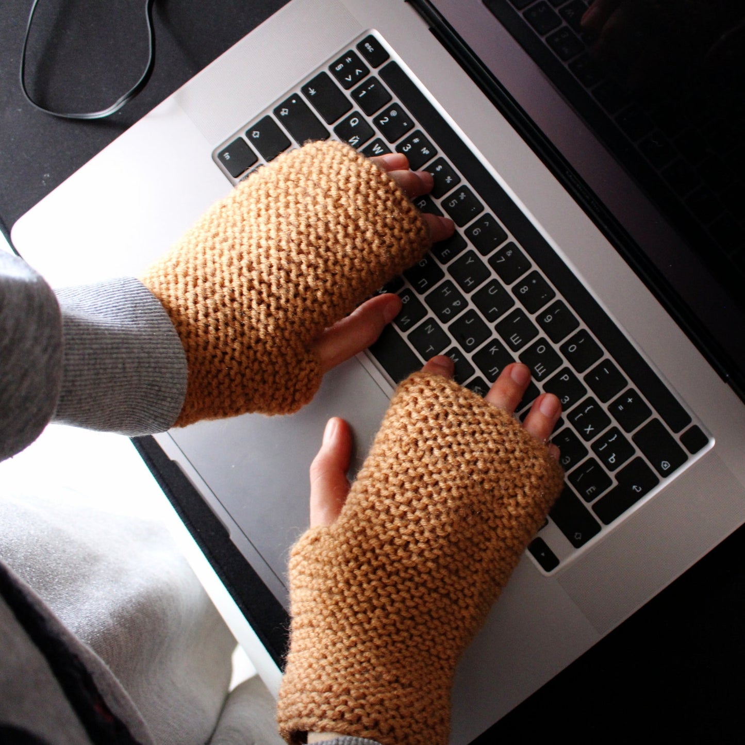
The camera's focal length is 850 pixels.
Input: Test: the gray sweater cuff @ <119, 360> width greater than 9 centimetres? Answer in JSON.
Output: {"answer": false}
Input: Test: the mustard knit fingerless glove @ <281, 276> width greater than 5 centimetres? Answer in JSON.
Output: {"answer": true}
Input: How far away does the laptop trackpad @ <280, 457> sit from the point where this was shot? In cm, please. Answer in JSON.
Output: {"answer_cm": 44.6}
Input: The black keyboard key @ <626, 491>: how long? In cm, please. Answer in JSON.
Output: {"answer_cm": 3.5}
Input: how big is the laptop keyboard @ <492, 294> lengthwise
In cm, please. Answer in JSON.
Output: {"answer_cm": 27.0}
Input: Need the closer of the gray sweater cuff @ <119, 360> and the laptop keyboard @ <492, 294> to the camera. Answer in JSON.
Output: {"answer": "gray sweater cuff"}
